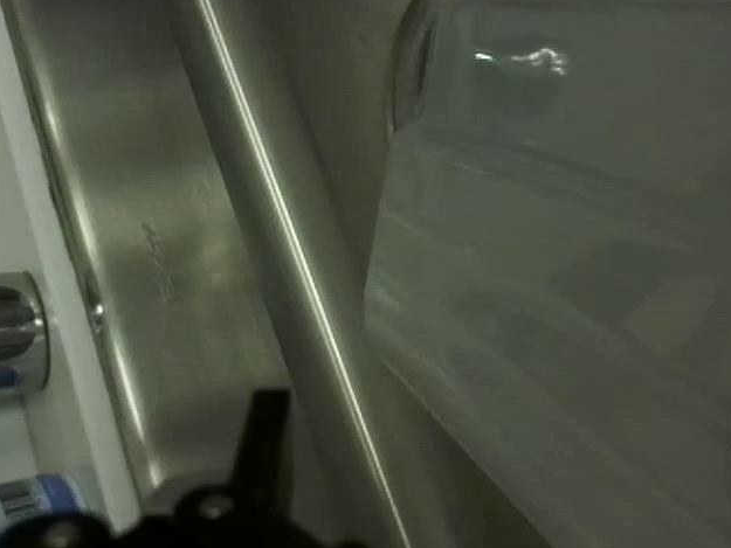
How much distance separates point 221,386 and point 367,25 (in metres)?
0.19

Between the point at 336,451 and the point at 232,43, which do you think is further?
the point at 232,43

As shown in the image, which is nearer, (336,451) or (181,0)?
(336,451)

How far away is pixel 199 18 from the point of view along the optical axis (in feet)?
1.71

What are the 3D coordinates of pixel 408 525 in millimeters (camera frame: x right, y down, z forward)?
(21, 123, 412)

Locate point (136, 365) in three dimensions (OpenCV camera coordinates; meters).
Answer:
(-0.109, 0.043, 0.405)

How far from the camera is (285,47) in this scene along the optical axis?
0.48m

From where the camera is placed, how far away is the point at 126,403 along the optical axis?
393mm

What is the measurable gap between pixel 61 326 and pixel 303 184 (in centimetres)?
15.0

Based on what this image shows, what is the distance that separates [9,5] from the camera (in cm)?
47.8

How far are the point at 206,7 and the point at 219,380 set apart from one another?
0.23 metres

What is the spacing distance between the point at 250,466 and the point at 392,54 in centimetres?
31.6

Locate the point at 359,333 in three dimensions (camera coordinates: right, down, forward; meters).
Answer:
(-0.003, 0.031, 0.443)

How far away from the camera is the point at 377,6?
1.369 feet

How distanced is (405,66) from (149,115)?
158 mm

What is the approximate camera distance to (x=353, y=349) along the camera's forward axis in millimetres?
443

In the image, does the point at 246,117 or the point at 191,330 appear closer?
the point at 191,330

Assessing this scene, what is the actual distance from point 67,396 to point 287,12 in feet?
0.78

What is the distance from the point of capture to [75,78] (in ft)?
1.54

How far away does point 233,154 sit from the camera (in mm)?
492

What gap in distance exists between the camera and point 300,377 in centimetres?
44.1
